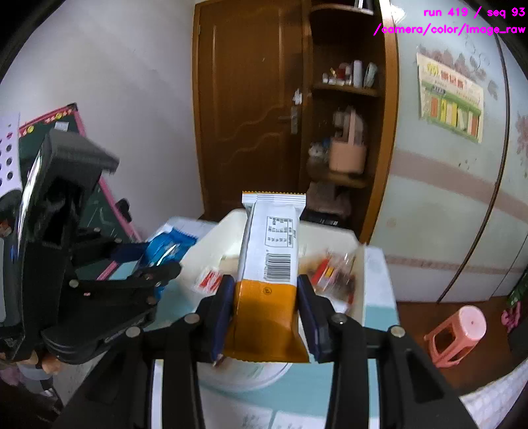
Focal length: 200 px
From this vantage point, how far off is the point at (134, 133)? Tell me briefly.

Depth: 35.2 inches.

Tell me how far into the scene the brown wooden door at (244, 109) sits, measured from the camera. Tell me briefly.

Close to 51.2 inches.

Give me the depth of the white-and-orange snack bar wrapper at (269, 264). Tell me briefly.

It's about 4.5 inches away.

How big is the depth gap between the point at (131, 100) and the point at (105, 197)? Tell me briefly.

7.0 inches, approximately.

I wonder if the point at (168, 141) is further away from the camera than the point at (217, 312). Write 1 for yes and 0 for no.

1

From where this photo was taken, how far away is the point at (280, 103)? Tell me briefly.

Depth: 47.7 inches.

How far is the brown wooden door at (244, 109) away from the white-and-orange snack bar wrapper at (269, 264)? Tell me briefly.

I get 58.6 inches.

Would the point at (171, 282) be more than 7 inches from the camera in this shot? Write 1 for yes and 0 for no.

1

